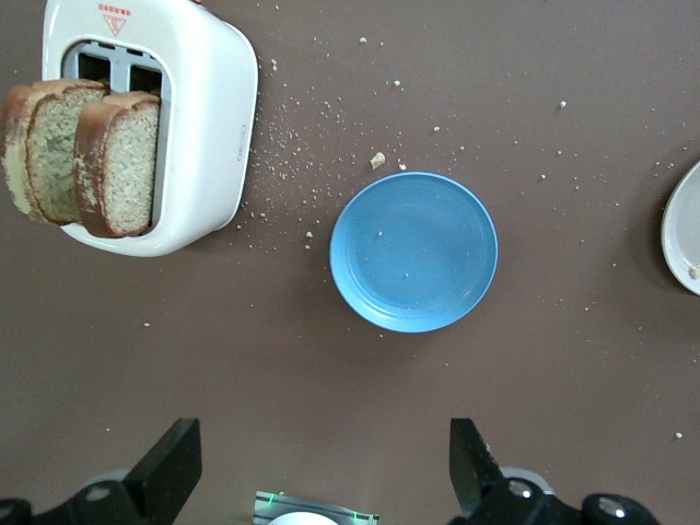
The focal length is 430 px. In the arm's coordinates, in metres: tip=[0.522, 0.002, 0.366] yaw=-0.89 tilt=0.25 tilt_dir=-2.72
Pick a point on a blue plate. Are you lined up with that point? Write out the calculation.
Blue plate: pixel (413, 245)
Spot straight below the gripper: (364, 219)
Gap right in the image: about 0.060 m
Gap up in the image: about -0.033 m
Image right, in the arm's axes = (cos(yaw), sin(yaw)) = (cos(-0.89), sin(-0.89)) = (0.629, -0.777)
Image up, in the arm's axes = (-sin(yaw), cos(yaw)) = (0.777, 0.629)
Move = gap right * image right + gap up * image up = 0.060 * (0.629, -0.777) + (-0.033) * (0.777, 0.629) = (0.012, -0.067) m
Goal = tip + move = (0.522, 0.002) + (0.012, -0.067) = (0.534, -0.065) m
Distance to move = sqrt(0.012^2 + (-0.067)^2) = 0.068 m
Lined up (within 0.02 m)? 0.068 >= 0.02, so no
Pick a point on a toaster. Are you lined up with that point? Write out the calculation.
Toaster: pixel (168, 46)
Spot straight below the gripper: (364, 219)
Gap right in the image: about -0.141 m
Gap up in the image: about 0.169 m
Image right, in the arm's axes = (cos(yaw), sin(yaw)) = (cos(-0.89), sin(-0.89)) = (0.629, -0.777)
Image up, in the arm's axes = (-sin(yaw), cos(yaw)) = (0.777, 0.629)
Move = gap right * image right + gap up * image up = -0.141 * (0.629, -0.777) + 0.169 * (0.777, 0.629) = (0.043, 0.216) m
Goal = tip + move = (0.522, 0.002) + (0.043, 0.216) = (0.565, 0.218) m
Distance to move = sqrt(0.043^2 + 0.216^2) = 0.220 m
Lined up (within 0.02 m)? 0.220 >= 0.02, so no
